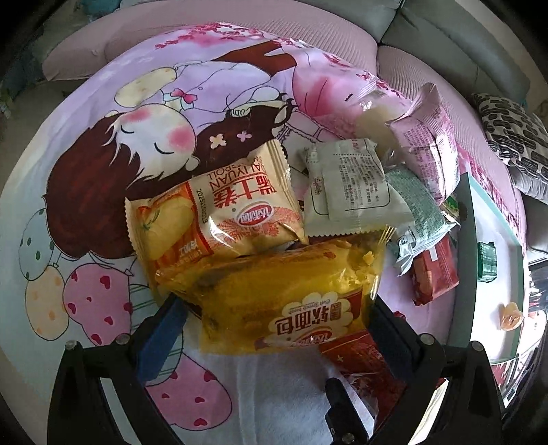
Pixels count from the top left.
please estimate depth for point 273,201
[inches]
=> Estimated at 4.2in.
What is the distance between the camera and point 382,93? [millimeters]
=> Somewhere near 145mm.
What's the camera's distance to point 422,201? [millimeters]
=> Point 422,201 sits about 121mm away.
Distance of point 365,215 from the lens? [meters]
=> Roughly 0.109m.
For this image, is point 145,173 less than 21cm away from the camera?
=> Yes
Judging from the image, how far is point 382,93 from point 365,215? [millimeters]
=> Roughly 137mm in a straight line.
